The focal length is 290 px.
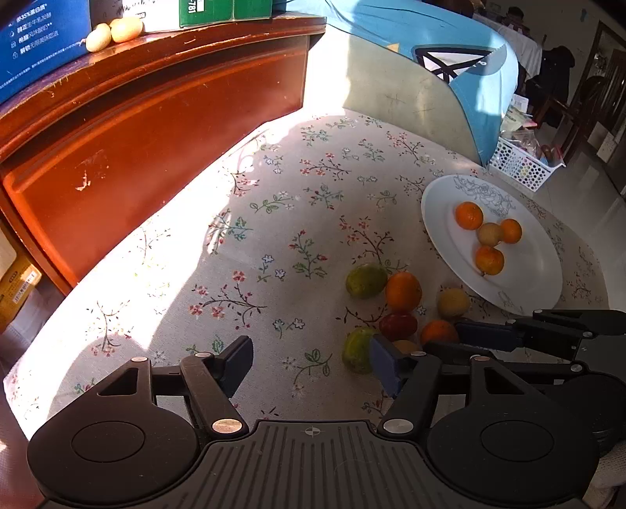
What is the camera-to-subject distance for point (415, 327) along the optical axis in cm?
21.0

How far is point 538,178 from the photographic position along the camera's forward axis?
3.153 ft

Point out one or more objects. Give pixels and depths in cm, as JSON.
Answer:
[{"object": "white basket", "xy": [520, 165], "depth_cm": 97.6}, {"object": "green fruit", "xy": [354, 349], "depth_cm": 18.4}, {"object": "red-brown wooden cabinet", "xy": [157, 129], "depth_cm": 22.5}]

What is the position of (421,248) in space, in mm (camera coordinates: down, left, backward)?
(-21, -105, -273)

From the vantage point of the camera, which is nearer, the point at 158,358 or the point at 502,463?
the point at 502,463

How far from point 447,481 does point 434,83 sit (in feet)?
1.46

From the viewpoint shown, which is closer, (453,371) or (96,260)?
(453,371)

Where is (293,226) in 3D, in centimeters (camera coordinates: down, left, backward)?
(-4.1, 1.9, -27.3)

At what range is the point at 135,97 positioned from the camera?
7.14 inches

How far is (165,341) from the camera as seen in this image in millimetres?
192

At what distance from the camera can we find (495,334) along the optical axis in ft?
0.56

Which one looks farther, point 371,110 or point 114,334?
point 371,110

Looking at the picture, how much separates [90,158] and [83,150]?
12 millimetres

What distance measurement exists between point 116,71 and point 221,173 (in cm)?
17.7

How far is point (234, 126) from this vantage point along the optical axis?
325 mm

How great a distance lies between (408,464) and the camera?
4.7 cm

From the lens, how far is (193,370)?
8.9 cm

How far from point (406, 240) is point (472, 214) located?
0.08 meters
